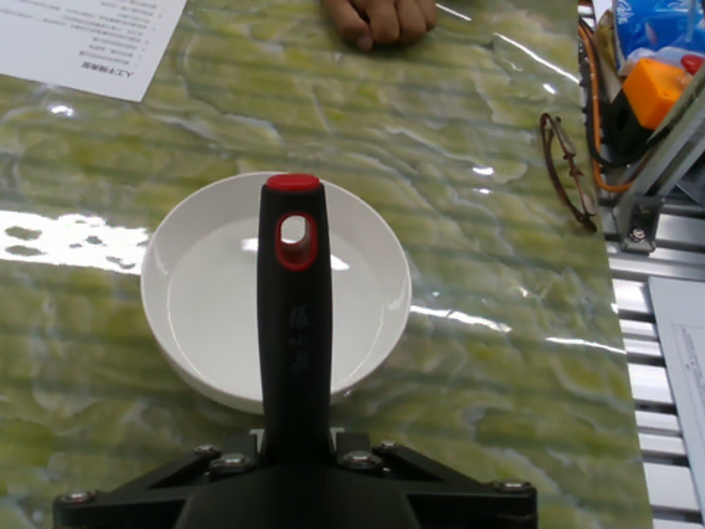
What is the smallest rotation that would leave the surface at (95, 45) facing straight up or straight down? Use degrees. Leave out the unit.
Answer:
1
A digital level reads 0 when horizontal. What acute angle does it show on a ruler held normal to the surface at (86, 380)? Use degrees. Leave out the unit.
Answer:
90
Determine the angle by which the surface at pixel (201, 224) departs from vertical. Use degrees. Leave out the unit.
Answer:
19
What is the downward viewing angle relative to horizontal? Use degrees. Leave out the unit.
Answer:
56
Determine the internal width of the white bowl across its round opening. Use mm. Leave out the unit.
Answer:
175
